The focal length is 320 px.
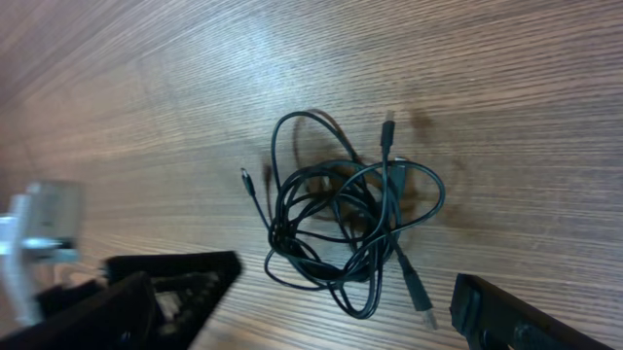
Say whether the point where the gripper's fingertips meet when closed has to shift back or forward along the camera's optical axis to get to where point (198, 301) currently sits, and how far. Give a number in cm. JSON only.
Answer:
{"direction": "forward", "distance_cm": 8.1}

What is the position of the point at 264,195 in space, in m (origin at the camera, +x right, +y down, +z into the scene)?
(-0.043, 0.021, 0.309)

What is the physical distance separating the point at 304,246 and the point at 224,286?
11.6 centimetres

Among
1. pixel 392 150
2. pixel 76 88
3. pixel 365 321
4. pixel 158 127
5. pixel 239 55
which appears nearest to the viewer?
pixel 392 150

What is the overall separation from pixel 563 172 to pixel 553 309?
0.099 m

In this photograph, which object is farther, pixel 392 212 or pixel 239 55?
pixel 239 55

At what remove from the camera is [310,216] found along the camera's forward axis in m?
0.290

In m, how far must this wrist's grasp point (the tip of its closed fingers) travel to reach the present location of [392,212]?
0.161

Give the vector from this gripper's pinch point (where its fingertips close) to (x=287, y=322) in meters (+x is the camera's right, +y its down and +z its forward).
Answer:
(-0.023, 0.131, 0.257)

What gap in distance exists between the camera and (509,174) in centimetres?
20.2

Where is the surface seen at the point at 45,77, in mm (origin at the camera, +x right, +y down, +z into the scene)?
(-370, -137, 439)

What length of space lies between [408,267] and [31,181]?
0.680m

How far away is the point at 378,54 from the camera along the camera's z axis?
0.218 metres

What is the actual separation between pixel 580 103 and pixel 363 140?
0.427ft

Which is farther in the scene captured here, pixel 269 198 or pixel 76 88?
pixel 76 88

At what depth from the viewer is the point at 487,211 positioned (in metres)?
0.216

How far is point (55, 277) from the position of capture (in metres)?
0.670

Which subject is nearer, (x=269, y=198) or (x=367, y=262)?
(x=367, y=262)

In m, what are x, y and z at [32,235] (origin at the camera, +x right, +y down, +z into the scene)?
(-0.149, 0.033, 0.169)

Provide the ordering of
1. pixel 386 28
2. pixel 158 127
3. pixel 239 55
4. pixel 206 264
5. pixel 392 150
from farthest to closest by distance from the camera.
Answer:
pixel 158 127 → pixel 239 55 → pixel 392 150 → pixel 386 28 → pixel 206 264

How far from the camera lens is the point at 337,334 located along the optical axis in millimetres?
321

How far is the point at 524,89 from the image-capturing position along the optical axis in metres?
0.185

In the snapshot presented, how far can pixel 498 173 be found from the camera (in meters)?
0.205

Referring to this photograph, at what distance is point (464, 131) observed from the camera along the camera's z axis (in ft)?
0.679

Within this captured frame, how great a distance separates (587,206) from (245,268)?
1.002 feet

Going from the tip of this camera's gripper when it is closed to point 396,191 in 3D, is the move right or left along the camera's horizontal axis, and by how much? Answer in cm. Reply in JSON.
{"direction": "right", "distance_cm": 6.7}

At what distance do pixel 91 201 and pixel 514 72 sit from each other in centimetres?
55.7
